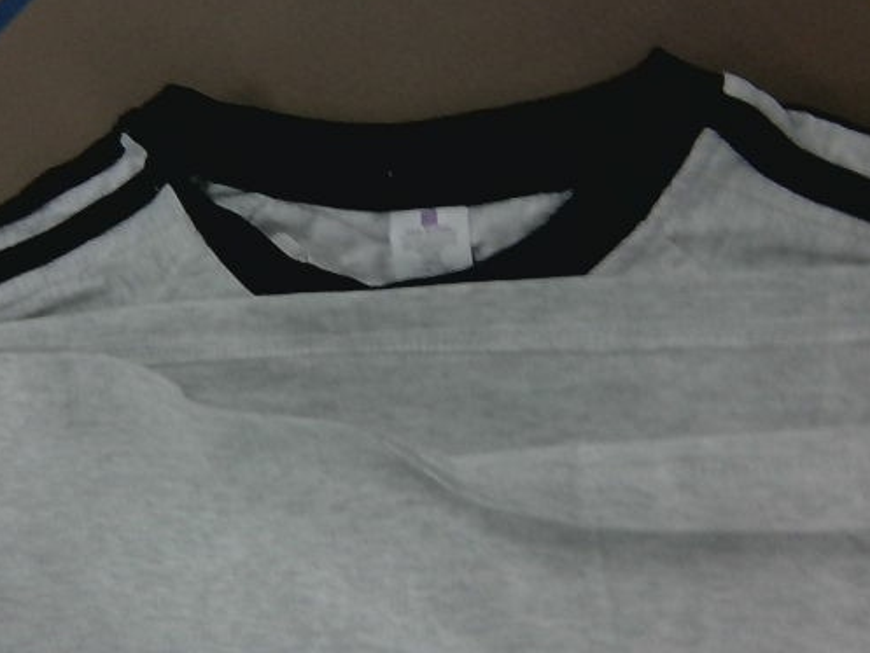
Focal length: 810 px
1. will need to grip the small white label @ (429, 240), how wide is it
0.026m, roughly.
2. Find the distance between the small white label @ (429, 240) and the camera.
I'd say 0.265m.
